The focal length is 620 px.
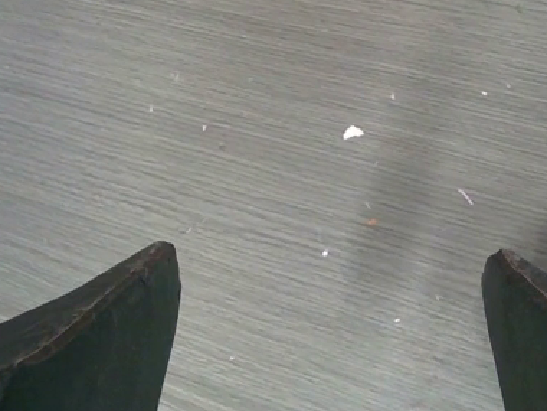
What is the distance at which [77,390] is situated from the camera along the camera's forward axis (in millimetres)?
98

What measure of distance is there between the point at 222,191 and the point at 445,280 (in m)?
0.127

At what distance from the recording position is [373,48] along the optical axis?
0.311m

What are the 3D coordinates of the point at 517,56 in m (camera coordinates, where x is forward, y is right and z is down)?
(0.286, 0.117, -0.071)

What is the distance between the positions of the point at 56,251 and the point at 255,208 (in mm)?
127

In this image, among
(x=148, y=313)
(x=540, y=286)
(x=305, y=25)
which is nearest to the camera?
(x=540, y=286)

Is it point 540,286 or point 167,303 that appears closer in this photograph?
point 540,286

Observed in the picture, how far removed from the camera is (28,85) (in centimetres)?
38.5

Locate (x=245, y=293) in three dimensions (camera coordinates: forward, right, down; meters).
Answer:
(0.339, -0.014, 0.047)

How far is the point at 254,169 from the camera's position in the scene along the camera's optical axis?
13.20 inches

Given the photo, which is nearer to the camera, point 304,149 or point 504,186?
point 504,186

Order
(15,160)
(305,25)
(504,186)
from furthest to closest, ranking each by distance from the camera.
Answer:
1. (15,160)
2. (305,25)
3. (504,186)

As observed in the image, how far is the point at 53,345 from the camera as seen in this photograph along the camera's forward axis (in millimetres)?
92

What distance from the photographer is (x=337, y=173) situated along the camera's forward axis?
0.319m

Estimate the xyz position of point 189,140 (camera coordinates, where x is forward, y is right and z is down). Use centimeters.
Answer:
(34.8, -4.5, -3.6)

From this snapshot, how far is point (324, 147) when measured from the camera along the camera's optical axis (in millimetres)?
321

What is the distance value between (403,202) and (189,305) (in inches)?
5.17

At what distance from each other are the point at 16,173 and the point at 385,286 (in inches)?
9.08

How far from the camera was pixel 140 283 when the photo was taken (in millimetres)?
127

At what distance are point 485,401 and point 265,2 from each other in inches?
9.16

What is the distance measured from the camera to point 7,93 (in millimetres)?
390

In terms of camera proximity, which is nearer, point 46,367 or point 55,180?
point 46,367

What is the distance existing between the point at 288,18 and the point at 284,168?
0.079 meters
